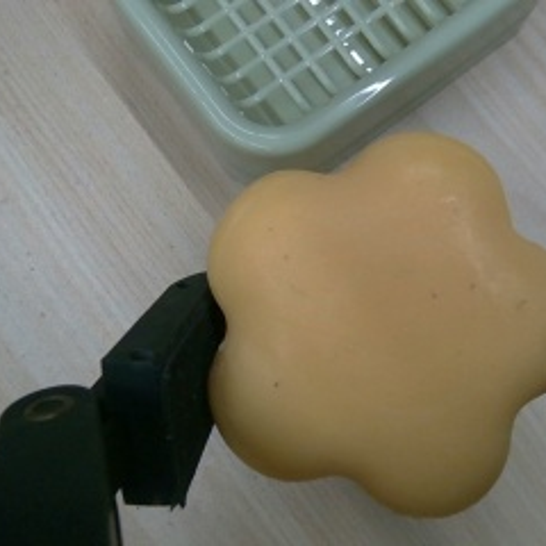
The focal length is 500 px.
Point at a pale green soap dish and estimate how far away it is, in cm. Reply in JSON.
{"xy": [294, 73], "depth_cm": 14.5}
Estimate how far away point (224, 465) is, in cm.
14.9
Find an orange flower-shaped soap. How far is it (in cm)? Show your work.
Position in the image: (406, 312)
Edge pixels: (396, 137), (396, 510)
Size in the image = 510 - 137 = 373 px
Real size ≈ 5.6 cm
Depth = focal length * real size / size in the image = 500 * 5.6 / 373 = 7.5 cm
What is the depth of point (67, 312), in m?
0.148
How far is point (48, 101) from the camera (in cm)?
15.2
